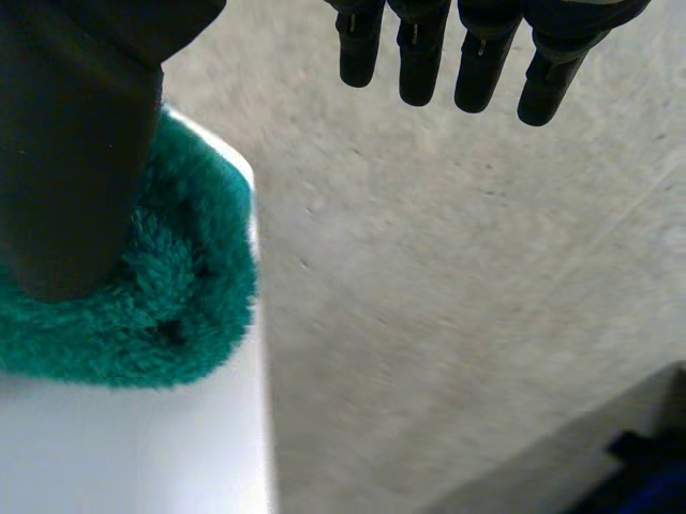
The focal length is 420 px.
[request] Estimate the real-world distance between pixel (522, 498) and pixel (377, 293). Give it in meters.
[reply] approx. 0.786m
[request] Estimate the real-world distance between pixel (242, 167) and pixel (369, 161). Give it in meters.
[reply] approx. 0.168m
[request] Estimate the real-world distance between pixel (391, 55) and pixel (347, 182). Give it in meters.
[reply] approx. 0.160m
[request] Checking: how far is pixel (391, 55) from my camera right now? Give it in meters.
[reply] approx. 0.486m
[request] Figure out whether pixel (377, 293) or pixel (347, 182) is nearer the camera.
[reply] pixel (347, 182)
